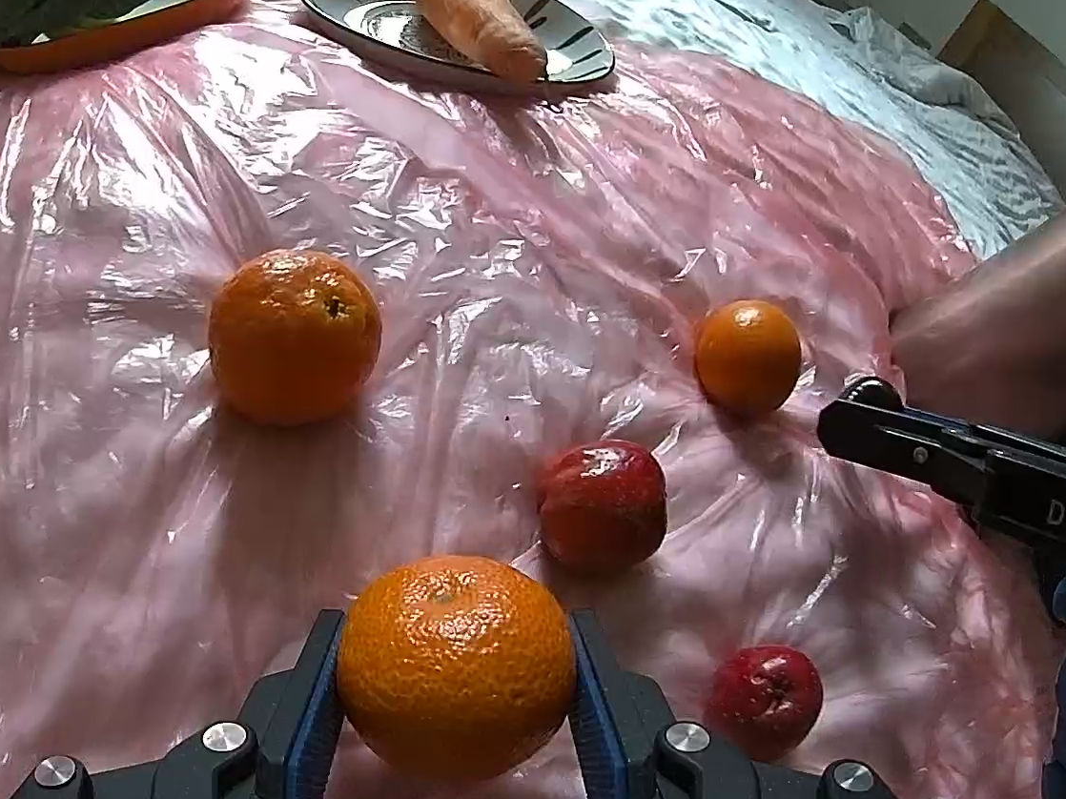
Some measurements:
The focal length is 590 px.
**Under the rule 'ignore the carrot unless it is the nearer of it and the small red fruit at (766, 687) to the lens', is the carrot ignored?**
yes

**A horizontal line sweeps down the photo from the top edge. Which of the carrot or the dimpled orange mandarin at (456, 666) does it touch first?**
the carrot

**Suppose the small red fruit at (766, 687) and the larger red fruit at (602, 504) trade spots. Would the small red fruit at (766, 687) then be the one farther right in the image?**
no

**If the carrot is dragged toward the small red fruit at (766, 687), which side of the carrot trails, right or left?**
left

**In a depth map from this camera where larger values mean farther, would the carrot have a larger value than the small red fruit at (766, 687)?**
yes

